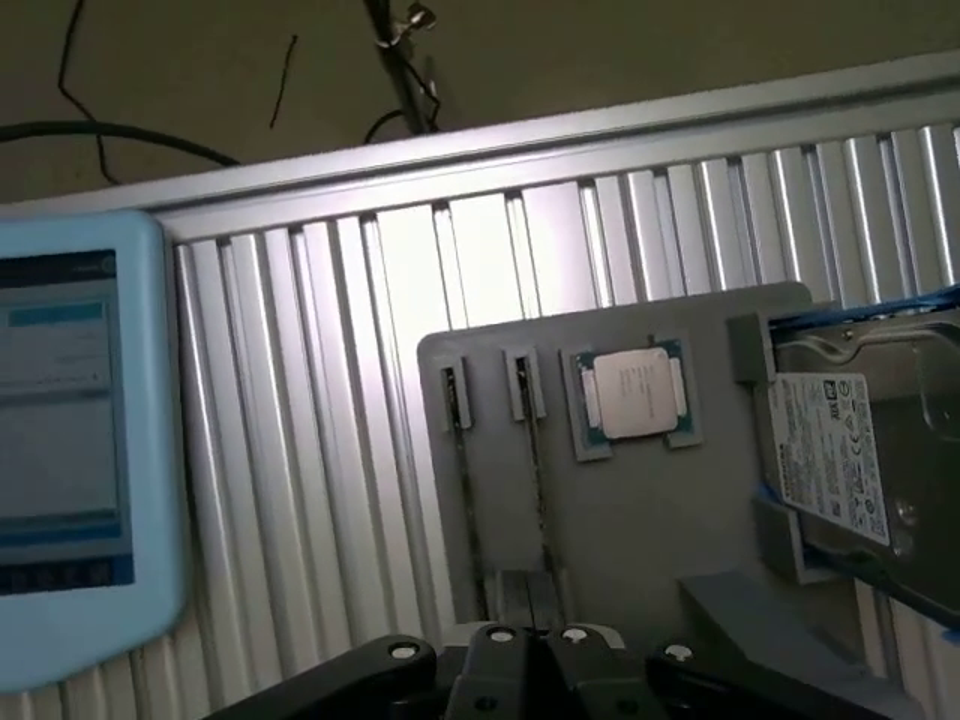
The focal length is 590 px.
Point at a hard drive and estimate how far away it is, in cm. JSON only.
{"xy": [863, 452], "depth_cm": 21.4}
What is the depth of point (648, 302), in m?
0.309
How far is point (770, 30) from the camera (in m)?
1.234
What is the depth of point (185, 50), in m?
1.270
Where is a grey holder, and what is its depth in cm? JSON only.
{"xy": [645, 510], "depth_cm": 30.5}
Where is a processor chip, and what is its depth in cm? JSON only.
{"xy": [636, 392], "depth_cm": 29.3}
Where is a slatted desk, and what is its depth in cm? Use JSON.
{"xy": [317, 452], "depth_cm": 31.6}
